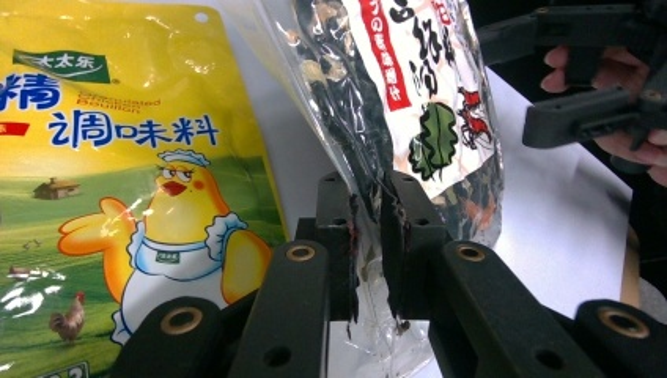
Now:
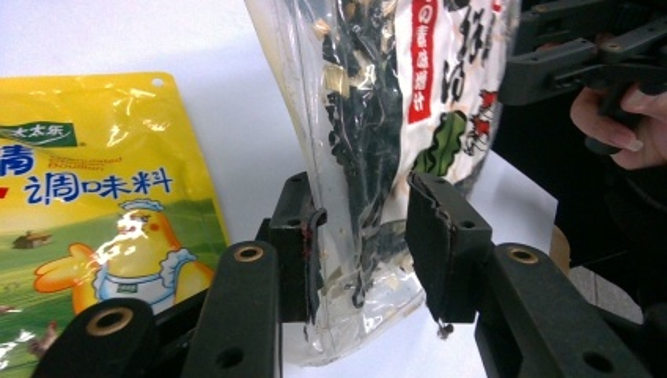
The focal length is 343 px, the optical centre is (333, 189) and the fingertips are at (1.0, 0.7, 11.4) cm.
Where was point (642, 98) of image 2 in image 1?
out of view
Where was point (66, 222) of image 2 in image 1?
[97, 171]
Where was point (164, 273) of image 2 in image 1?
[210, 241]
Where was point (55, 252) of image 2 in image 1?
[84, 207]
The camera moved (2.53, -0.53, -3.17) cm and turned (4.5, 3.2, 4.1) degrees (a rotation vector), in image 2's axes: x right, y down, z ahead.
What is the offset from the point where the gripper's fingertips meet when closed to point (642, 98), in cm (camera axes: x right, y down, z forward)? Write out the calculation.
In image 1: out of view, so can't triangulate
Depth by eye ~ 19.0 cm
Right of the camera ~ 17.3 cm
Down from the camera ~ -5.1 cm
From the fingertips = (right, down, depth) - fingertips = (17.3, -5.1, 19.0) - (1.0, 0.7, 11.4) = (16.3, -5.8, 7.6) cm
Between the fingers? no
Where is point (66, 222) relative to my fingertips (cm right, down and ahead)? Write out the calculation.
In image 1: (97, 171)
Lens distortion: small
With the camera's turn undone = (97, 171) rotated by (-4.5, -3.2, -4.1) degrees = (68, 216)
Shift in y = 216 - 222 = -6 px, too small to triangulate
Depth by eye ~ 14.4 cm
Right of the camera = (x - centre x) * depth / focal length = (66 - 333) * 14.4 / 343 = -11.2 cm
Down from the camera = (y - centre y) * depth / focal length = (222 - 189) * 14.4 / 343 = 1.4 cm
From the fingertips = (right, down, depth) - fingertips = (-11.2, 1.4, 14.4) - (1.0, 0.7, 11.4) = (-12.2, 0.7, 3.0) cm
Between the fingers? no
